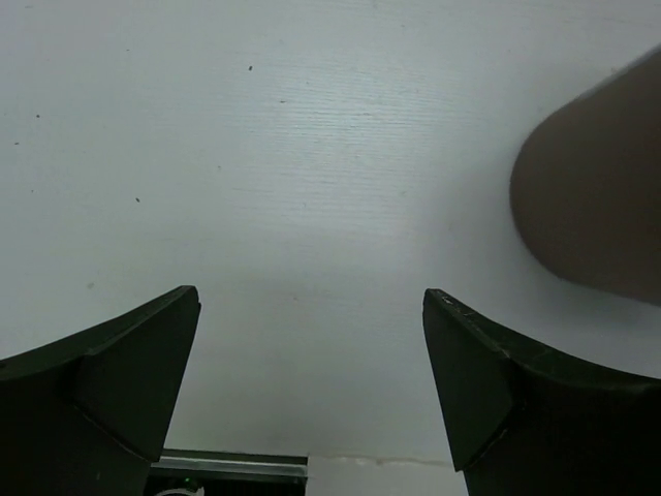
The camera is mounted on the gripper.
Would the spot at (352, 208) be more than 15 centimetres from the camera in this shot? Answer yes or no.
yes
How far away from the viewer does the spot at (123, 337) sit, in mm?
I'd say 96 millimetres.
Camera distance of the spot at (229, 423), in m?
Roughly 0.339 metres.
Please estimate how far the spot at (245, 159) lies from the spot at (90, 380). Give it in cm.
Estimated: 26.7 centimetres.
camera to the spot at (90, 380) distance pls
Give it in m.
Its depth is about 0.083 metres.
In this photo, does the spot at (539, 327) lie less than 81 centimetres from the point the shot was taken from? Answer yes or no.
yes
